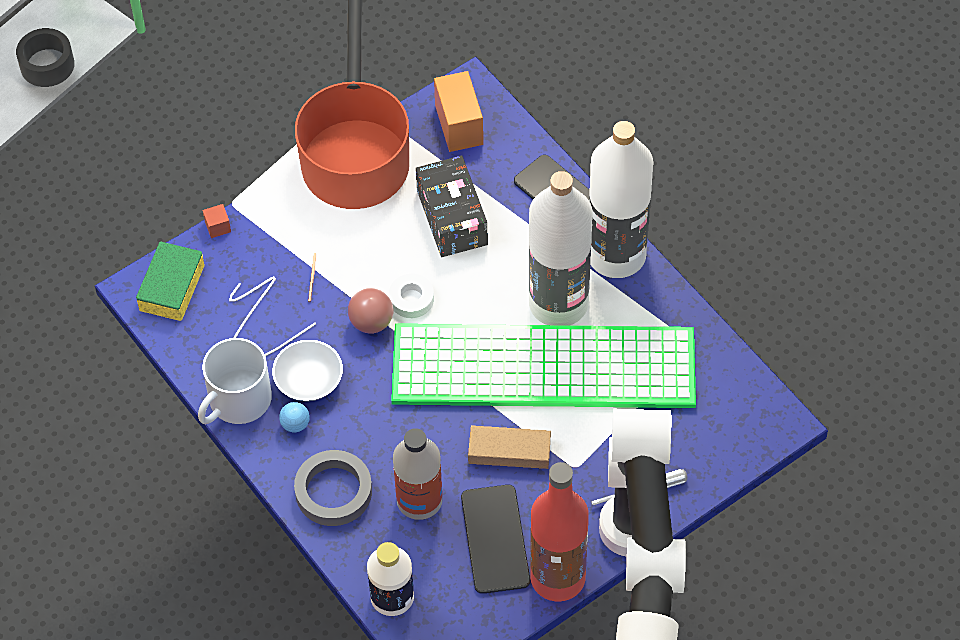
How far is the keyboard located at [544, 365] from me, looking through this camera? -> 3.64 meters
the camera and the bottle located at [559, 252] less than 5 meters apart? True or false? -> True
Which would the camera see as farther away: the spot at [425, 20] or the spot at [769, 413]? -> The spot at [425, 20]
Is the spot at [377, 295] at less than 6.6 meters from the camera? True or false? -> True
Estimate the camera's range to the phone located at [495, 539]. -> 3.50 meters
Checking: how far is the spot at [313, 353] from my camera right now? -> 3.66 meters
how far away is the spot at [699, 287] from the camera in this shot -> 4.51 meters
